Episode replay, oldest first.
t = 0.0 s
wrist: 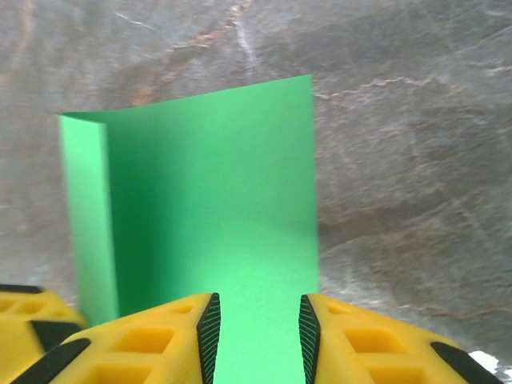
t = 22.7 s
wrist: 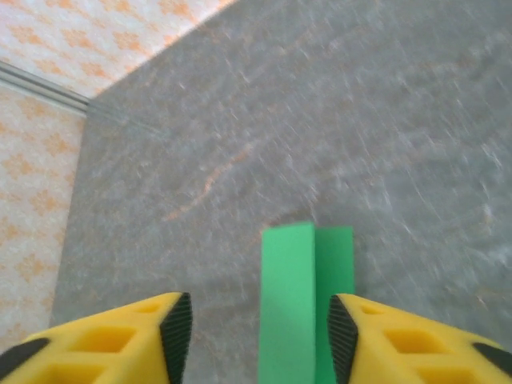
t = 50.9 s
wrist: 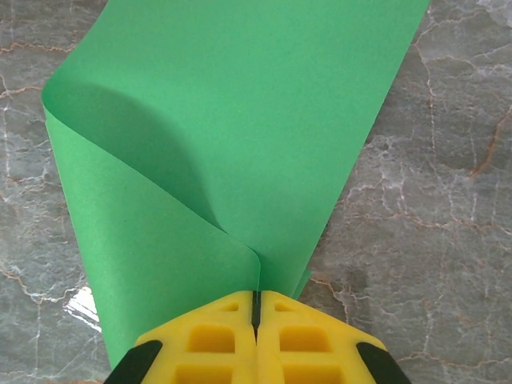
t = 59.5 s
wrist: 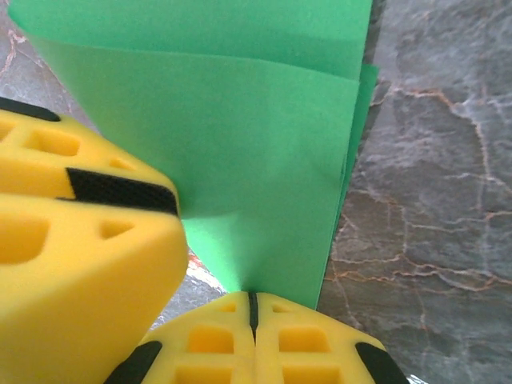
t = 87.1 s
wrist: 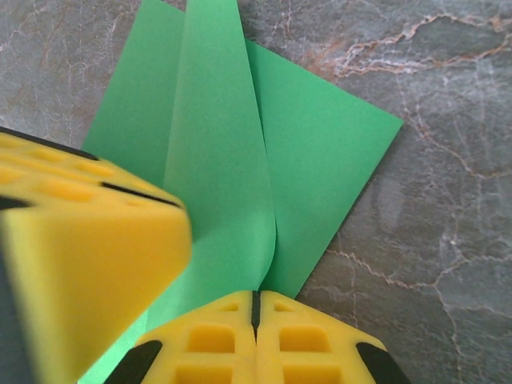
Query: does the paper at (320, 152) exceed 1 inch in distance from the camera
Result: Yep.
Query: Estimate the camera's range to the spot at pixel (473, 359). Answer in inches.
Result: 2.8
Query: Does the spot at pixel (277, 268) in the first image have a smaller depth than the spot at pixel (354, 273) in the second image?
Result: Yep.
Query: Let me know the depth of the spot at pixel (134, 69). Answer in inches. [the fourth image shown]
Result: 2.6
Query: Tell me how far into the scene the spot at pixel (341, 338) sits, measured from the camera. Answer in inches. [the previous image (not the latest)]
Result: 2.6
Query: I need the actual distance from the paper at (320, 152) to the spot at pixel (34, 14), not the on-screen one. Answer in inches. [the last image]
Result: 5.7
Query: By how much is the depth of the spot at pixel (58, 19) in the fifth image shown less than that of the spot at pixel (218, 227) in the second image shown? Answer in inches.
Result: 9.8
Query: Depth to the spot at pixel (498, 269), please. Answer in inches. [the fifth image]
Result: 2.6
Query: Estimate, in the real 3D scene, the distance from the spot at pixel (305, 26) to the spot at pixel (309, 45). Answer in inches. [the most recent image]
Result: 0.2
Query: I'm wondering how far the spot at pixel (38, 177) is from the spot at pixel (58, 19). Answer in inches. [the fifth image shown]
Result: 4.1
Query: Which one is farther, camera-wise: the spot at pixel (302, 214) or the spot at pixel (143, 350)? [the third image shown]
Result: spot at pixel (302, 214)
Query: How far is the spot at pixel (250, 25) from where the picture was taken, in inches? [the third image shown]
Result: 3.7
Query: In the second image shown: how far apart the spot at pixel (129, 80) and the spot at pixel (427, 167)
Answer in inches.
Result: 23.0
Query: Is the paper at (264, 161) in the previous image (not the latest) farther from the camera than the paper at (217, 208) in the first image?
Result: Nope.
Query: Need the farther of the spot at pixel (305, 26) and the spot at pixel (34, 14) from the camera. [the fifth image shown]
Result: spot at pixel (34, 14)
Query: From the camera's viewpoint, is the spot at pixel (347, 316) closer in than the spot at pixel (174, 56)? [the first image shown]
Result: Yep.
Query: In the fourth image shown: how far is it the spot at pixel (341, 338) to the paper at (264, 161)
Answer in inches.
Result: 1.6
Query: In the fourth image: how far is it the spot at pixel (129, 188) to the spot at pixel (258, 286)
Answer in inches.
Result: 1.7
